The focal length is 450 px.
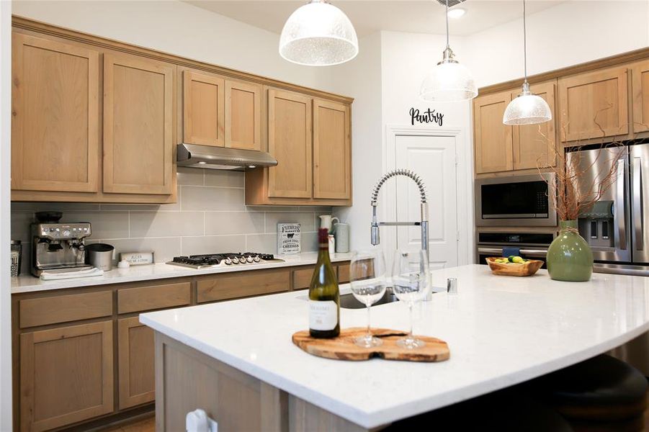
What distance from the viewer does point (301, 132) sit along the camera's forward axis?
3.91m

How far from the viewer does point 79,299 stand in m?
2.44

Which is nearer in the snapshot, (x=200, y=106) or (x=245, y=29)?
(x=200, y=106)

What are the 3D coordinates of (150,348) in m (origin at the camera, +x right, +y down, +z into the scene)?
(-1.06, 0.82, 2.73)

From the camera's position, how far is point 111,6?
3.20 metres

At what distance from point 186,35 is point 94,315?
2307 millimetres

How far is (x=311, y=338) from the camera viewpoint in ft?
3.82

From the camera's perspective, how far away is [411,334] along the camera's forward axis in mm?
1172

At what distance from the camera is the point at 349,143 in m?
4.34

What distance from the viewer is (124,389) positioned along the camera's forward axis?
8.60ft

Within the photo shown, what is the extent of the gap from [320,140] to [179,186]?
133 cm

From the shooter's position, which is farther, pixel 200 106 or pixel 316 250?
pixel 316 250

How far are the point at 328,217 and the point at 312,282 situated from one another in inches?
123

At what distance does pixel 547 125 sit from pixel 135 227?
3.32 metres

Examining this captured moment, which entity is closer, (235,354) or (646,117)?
(235,354)

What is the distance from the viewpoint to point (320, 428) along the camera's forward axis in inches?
36.3

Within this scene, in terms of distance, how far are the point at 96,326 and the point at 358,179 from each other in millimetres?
2586

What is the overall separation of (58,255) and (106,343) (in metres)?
0.62

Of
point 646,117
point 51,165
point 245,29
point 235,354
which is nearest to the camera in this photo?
point 235,354

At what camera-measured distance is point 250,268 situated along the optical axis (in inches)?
125

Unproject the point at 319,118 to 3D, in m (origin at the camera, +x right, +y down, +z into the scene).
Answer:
(-0.05, -0.89, 4.06)

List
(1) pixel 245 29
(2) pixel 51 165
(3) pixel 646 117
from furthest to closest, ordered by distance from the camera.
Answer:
(1) pixel 245 29 > (3) pixel 646 117 > (2) pixel 51 165

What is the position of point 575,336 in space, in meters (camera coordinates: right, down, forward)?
(0.70, 0.34, 1.24)
